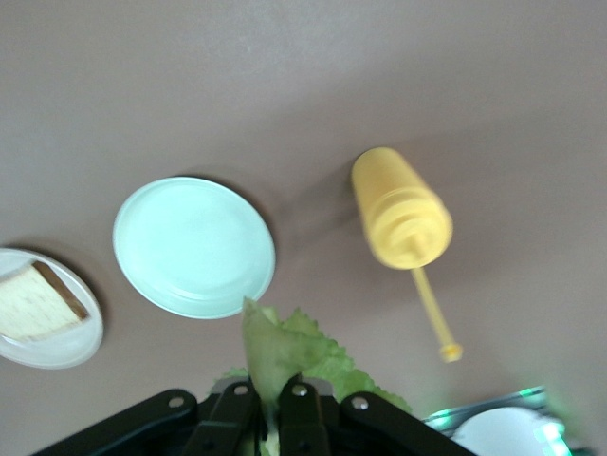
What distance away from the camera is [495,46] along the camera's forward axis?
37.3 cm

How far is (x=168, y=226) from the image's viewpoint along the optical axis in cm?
46.4

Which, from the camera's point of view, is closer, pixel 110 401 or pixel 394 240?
pixel 394 240

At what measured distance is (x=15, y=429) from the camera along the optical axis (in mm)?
645

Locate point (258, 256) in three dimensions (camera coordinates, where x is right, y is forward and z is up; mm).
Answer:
(-61, 472, -35)

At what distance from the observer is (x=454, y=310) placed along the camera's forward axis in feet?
1.697

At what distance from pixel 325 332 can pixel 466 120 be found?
336 millimetres

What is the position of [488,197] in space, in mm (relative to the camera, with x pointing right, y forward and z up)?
(222, 444, 39)

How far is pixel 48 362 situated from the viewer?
0.549 metres

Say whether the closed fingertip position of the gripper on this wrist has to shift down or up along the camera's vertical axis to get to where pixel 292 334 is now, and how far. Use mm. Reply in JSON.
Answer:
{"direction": "up", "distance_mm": 20}

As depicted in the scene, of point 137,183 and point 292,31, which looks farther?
point 137,183

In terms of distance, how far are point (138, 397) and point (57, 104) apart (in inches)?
18.24

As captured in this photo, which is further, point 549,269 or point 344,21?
point 549,269

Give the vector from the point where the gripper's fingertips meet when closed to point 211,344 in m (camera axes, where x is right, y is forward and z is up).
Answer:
(-0.133, 0.390, -0.113)

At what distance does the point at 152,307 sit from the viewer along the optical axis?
0.526m

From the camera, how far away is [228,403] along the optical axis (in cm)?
11.1

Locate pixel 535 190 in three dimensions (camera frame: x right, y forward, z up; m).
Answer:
(0.277, 0.439, 0.047)

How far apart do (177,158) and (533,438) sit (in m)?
0.633

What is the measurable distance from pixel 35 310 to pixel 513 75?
2.209 ft

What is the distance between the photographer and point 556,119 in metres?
0.402

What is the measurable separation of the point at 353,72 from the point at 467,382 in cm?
49.4

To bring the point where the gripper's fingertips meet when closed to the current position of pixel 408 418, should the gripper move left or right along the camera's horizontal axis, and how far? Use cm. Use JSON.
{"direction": "right", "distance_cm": 4.0}

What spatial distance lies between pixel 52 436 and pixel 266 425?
0.756 meters

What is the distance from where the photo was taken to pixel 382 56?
38.0 cm

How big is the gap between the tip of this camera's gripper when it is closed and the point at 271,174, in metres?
0.303

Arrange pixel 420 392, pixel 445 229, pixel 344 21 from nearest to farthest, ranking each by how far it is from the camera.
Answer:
pixel 445 229 < pixel 344 21 < pixel 420 392

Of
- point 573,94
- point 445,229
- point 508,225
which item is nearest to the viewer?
point 445,229
